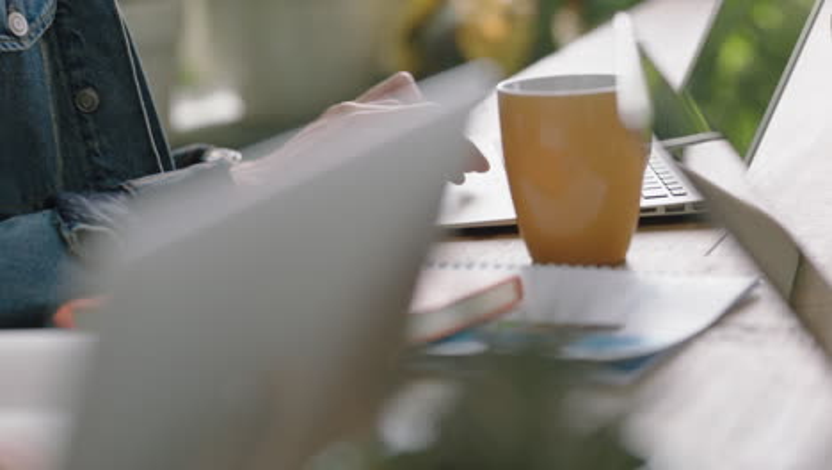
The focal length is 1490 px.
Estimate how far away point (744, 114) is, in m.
1.050
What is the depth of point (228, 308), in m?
0.512
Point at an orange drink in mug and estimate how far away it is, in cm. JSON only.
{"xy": [571, 168], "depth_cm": 84.7}
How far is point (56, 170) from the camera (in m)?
1.155
